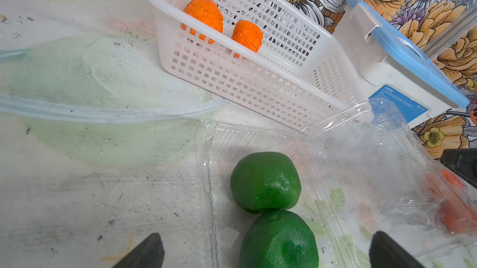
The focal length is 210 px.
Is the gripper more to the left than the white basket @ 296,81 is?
Yes.
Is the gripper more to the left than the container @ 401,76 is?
Yes.
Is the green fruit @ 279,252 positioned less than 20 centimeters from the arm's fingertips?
Yes.
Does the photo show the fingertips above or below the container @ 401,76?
In the photo, the fingertips are below the container @ 401,76.
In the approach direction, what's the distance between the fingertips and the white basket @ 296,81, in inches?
7.6 inches from the fingertips.
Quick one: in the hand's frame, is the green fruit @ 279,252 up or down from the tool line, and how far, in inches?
The gripper should go 3.5 inches down.
